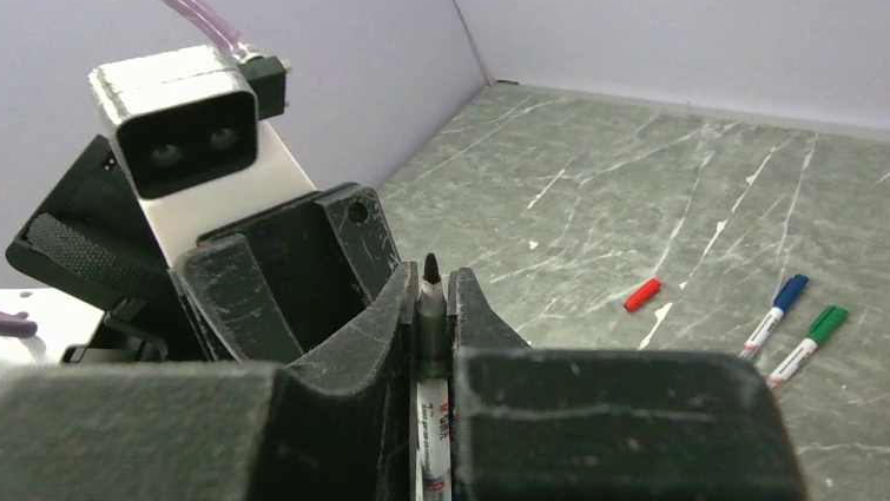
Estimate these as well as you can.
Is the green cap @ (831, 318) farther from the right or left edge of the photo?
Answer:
left
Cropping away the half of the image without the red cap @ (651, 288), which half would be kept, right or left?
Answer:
right
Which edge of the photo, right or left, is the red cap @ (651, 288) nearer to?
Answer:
right
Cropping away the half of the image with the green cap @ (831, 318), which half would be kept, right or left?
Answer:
left
